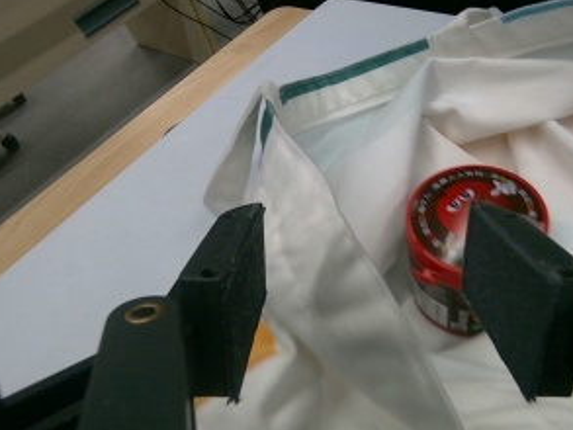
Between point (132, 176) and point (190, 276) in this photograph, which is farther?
point (132, 176)

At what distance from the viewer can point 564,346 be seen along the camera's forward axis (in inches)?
2.63

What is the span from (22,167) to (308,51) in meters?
1.52

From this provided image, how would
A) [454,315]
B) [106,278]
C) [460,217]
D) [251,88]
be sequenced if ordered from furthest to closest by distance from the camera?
1. [251,88]
2. [106,278]
3. [454,315]
4. [460,217]

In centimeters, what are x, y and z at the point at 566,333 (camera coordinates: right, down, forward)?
(4.6, 1.9, 6.6)

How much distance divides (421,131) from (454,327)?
4.56 inches

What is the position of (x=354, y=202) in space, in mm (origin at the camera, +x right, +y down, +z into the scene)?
(37, -7, 229)

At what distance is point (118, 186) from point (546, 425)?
36.8 cm

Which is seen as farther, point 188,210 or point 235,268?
point 188,210

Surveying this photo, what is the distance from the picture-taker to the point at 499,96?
0.26m

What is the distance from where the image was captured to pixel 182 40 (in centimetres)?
170.1

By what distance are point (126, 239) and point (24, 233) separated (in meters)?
0.14

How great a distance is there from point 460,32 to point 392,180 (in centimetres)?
11.7

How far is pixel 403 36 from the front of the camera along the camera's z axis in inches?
16.73

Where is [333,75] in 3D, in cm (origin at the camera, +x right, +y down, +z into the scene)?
(3.3, -9.8, 29.6)

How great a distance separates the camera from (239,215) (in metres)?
0.10

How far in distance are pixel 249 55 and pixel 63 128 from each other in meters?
1.45

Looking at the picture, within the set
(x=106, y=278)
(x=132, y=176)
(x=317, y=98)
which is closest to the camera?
(x=317, y=98)

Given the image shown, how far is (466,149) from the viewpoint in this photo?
27.5 cm

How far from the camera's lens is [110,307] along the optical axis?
31.7 centimetres

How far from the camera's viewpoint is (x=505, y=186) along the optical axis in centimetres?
19.5

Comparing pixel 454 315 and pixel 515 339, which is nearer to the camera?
pixel 515 339

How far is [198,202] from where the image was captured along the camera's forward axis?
35.8 cm
